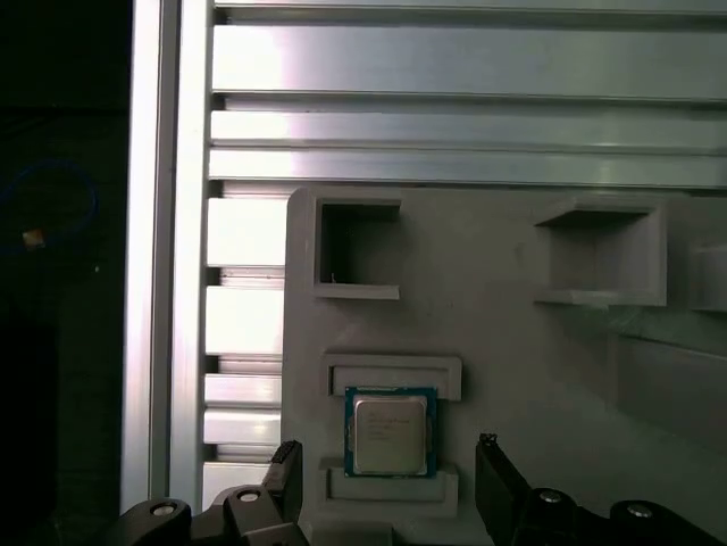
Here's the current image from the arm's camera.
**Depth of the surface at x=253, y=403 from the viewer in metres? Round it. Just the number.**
0.20

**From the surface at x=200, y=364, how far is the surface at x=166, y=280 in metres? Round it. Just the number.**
0.04

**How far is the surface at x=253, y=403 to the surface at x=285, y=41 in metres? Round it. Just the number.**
0.17

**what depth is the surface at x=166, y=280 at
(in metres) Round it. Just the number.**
0.21

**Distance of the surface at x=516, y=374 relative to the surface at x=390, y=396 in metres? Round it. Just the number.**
0.06

